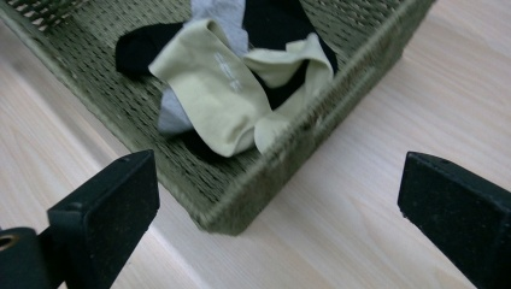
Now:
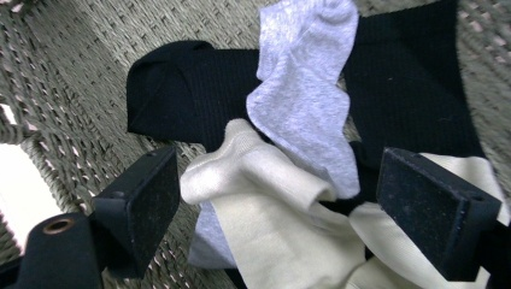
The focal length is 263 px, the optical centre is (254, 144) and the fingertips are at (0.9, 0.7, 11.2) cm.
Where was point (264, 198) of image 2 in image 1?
[200, 73]
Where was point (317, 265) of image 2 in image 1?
[239, 110]
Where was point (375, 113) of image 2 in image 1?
[263, 37]
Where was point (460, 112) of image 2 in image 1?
[308, 27]
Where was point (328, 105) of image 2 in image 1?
[235, 35]
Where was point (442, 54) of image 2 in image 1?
[293, 6]
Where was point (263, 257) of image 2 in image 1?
[205, 110]
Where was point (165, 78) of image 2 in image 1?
[140, 44]
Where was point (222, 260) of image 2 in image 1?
[180, 123]
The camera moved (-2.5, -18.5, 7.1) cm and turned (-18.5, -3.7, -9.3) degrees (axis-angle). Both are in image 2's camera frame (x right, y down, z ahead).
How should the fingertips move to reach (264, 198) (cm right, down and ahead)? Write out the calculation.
Match in image 1: (200, 73)
Lens distortion: small
With the camera's turn undone = (200, 73) rotated by (18.5, 3.7, 9.3) degrees = (232, -37)
Shift in y = -37 − 198 = -235 px
Pixels from centre = -37 − 144 = -181 px
Depth = (focal length × move down − pixels from centre × move ahead) ÷ shift = (263 × (-18.5) − (-181) × 7.1) ÷ (-235) = (-4865.5 − (-1285.1)) ÷ (-235) = -3580.4 ÷ (-235) = 15.2 cm
Right of the camera = (x − centre x) × depth ÷ focal length = (264 − 254) × 15.2 ÷ 263 = 0.6 cm
Down from the camera = (y − centre y) × depth ÷ focal length = (198 − 144) × 15.2 ÷ 263 = 3.1 cm
Offset = (right, down, depth) − fingertips = (0.6, 3.1, 15.2) − (0.9, 0.7, 11.2) = (-0.3, 2.4, 4.0) cm
Between the fingers? no
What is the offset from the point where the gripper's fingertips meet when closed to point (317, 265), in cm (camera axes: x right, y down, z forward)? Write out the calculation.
Match in image 1: (239, 110)
Lens distortion: small
With the camera's turn undone = (239, 110) rotated by (18.5, 3.7, 9.3) degrees = (269, 16)
Shift in y = 16 − 265 = -249 px
Pixels from centre = 16 − 144 = -128 px
Depth = (focal length × move down − pixels from centre × move ahead) ÷ shift = (263 × (-18.5) − (-128) × 7.1) ÷ (-249) = (-4865.5 − (-908.8)) ÷ (-249) = -3956.7 ÷ (-249) = 15.9 cm
Right of the camera = (x − centre x) × depth ÷ focal length = (317 − 254) × 15.9 ÷ 263 = 3.8 cm
Down from the camera = (y − centre y) × depth ÷ focal length = (265 − 144) × 15.9 ÷ 263 = 7.3 cm
Offset = (right, down, depth) − fingertips = (3.8, 7.3, 15.9) − (0.9, 0.7, 11.2) = (2.9, 6.6, 4.7) cm
Between the fingers? no
